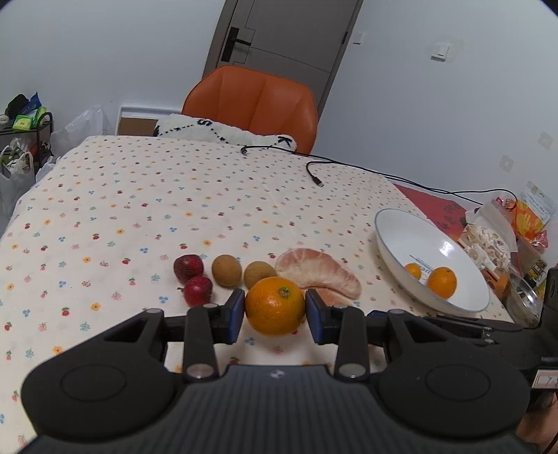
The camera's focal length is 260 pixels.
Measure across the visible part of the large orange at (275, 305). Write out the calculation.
Real span ≈ 3.4 cm
Endpoints: (275, 276), (275, 336)
Span in the image = 336 − 276 = 60 px
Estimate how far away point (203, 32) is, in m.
1.138
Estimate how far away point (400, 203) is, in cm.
53.0
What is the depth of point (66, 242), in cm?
17.8
